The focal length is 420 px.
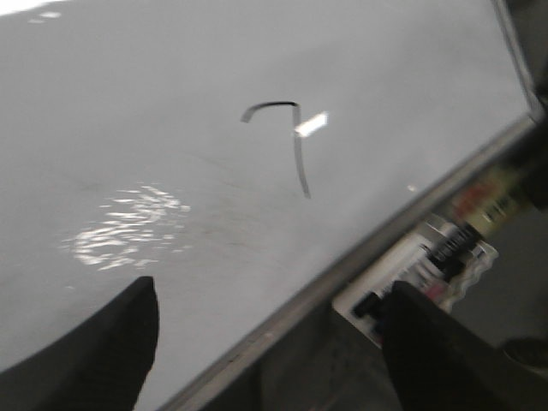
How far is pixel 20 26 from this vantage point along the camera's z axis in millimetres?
236

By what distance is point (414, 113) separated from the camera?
41.1 centimetres

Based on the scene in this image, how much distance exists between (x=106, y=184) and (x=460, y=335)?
228mm

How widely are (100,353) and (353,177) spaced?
0.308 metres

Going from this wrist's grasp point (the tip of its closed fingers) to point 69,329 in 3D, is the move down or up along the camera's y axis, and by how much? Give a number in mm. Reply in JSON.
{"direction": "down", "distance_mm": 49}

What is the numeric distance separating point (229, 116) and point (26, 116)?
0.410ft

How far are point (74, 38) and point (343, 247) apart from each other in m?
0.251

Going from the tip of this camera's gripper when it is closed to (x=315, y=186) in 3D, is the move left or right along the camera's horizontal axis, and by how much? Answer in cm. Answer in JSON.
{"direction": "right", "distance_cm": 3.4}

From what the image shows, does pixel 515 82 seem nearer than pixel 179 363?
No

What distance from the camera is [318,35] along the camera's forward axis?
355 millimetres

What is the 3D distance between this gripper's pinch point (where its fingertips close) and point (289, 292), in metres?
0.228

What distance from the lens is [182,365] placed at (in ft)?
0.950

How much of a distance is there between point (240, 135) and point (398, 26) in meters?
0.211

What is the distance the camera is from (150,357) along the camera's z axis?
0.104 m

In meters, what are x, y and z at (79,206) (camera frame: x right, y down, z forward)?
(-0.117, 0.011, 0.254)

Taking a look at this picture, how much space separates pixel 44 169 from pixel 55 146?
14mm

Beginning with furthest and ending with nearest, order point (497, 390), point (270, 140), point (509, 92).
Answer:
point (509, 92) → point (270, 140) → point (497, 390)

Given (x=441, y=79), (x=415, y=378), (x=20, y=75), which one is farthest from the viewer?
(x=441, y=79)

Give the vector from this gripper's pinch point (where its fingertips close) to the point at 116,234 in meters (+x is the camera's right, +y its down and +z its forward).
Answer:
(-0.099, -0.004, 0.151)

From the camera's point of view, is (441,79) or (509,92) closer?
(441,79)

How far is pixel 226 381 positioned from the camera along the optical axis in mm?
315

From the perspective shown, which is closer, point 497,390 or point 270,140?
point 497,390

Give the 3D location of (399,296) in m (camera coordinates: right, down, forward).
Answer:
(0.031, 0.027, 0.104)

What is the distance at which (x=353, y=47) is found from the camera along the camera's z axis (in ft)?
1.229

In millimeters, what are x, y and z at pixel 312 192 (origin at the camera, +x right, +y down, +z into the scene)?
(31, 3, 342)

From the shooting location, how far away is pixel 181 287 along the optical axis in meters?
0.290

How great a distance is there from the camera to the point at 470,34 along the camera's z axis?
464mm
